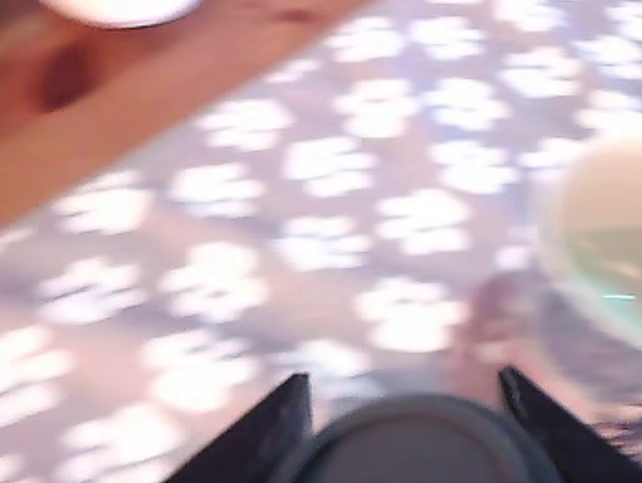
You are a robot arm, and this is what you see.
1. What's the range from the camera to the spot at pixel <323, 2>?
16.2 inches from the camera.
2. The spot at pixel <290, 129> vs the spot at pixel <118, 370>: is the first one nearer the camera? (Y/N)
N
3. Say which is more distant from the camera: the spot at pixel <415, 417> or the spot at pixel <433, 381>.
The spot at pixel <433, 381> lies farther out.
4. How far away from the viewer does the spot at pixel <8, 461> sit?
Close to 10.4 inches.
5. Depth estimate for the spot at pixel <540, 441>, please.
I'd say 4.1 inches.
